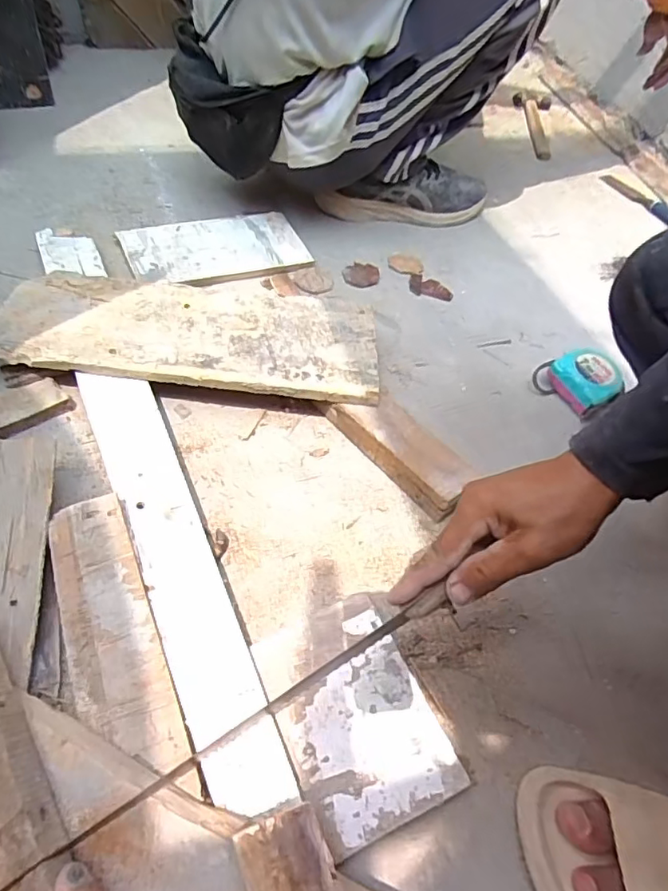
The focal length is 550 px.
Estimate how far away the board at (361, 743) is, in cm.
47.0
